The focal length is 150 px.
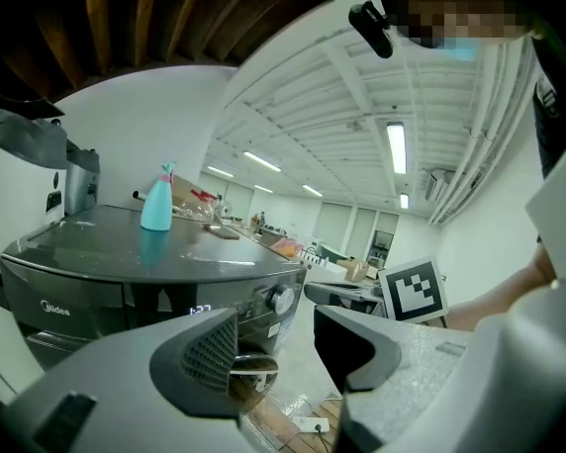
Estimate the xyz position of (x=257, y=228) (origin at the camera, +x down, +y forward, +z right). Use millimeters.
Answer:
(94, 5650, -966)

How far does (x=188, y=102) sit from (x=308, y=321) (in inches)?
121.91

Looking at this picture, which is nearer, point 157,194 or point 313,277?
point 157,194

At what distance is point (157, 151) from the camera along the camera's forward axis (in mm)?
1076

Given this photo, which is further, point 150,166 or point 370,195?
point 370,195

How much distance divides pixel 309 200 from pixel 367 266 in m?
3.05

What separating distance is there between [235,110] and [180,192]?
1.82 metres

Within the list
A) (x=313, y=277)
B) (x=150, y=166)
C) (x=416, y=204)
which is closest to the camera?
(x=150, y=166)

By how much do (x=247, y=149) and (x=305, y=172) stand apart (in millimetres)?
1884

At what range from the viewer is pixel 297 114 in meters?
2.11

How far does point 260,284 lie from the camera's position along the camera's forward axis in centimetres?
27.0

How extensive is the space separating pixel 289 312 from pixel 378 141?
2.48m

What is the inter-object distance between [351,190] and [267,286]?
5.35 m

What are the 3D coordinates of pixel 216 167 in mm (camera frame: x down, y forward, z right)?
(-2239, 5135, -2504)

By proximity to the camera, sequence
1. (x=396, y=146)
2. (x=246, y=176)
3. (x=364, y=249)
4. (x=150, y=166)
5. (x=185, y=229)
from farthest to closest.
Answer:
(x=246, y=176) → (x=364, y=249) → (x=396, y=146) → (x=150, y=166) → (x=185, y=229)

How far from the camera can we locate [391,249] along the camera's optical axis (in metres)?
4.40

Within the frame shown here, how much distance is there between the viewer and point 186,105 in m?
1.11

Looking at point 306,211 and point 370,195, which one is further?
point 306,211

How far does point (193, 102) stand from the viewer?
115.1 centimetres

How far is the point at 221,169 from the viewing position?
5151 mm

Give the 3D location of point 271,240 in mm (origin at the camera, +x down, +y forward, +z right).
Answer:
(468, 4815, -370)

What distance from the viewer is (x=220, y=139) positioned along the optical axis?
12.117ft

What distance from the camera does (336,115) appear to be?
1.86 meters
